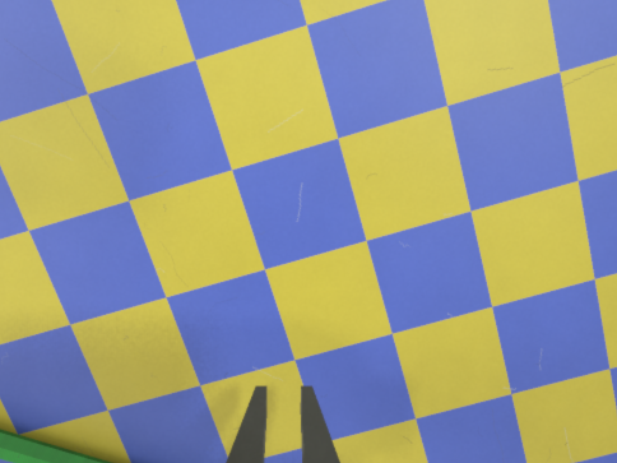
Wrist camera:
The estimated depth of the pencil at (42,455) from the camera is 14.2 centimetres.
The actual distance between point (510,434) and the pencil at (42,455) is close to 13.2 centimetres.
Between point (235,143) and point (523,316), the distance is 8.9 centimetres.
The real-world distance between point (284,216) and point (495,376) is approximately 7.4 centimetres.
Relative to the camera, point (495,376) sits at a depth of 14.5 centimetres.
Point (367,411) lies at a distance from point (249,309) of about 4.5 centimetres.
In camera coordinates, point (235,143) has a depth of 12.5 centimetres.
